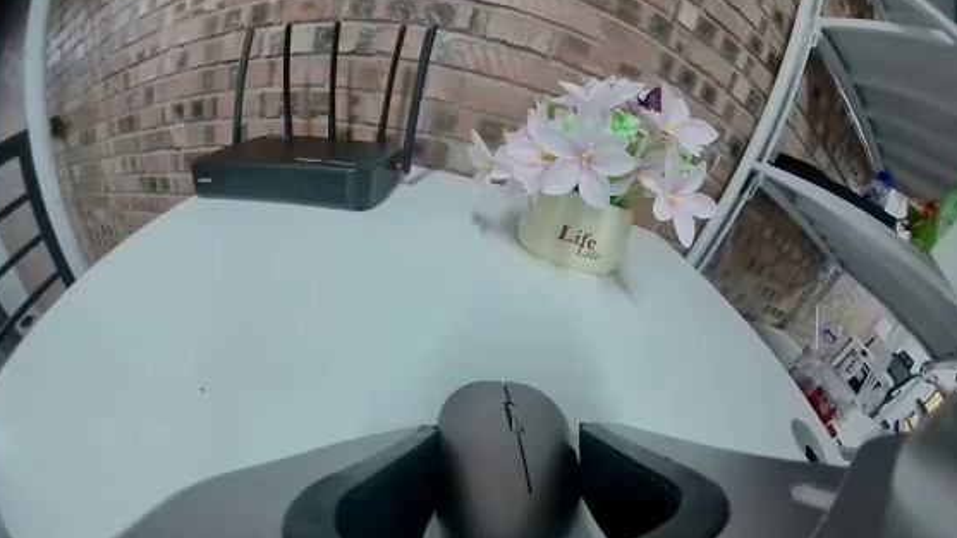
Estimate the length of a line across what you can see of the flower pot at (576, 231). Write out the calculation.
Physical size ≈ 12.0 cm
Edges: (521, 214), (626, 247)
Apparent size = sqrt((626 - 521)^2 + (247 - 214)^2) = 110 px
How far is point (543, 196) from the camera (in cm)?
25.1
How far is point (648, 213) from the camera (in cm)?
53.9
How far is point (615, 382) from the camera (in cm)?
16.6
